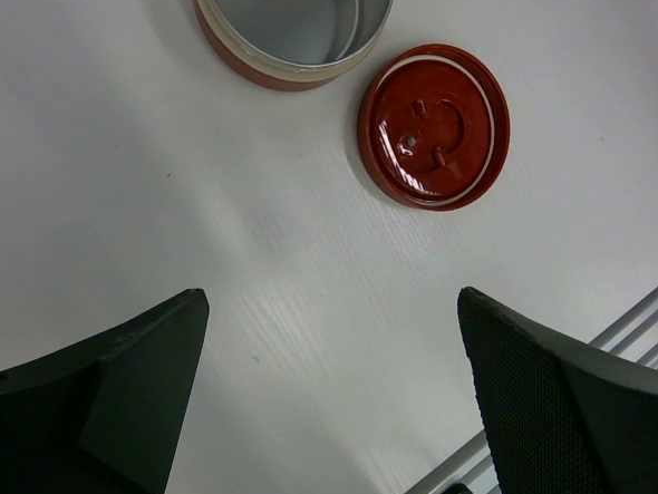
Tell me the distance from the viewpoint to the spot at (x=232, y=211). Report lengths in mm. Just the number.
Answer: 284
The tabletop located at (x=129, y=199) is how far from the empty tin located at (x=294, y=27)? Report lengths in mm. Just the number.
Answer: 153
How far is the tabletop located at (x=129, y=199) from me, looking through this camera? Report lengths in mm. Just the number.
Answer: 264
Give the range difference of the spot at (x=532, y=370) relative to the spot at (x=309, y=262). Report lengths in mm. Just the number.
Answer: -209
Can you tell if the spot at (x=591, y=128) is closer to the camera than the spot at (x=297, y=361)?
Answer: No
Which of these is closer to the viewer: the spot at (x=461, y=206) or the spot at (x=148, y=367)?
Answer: spot at (x=148, y=367)
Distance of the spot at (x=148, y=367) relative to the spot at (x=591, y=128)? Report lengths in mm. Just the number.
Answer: 399
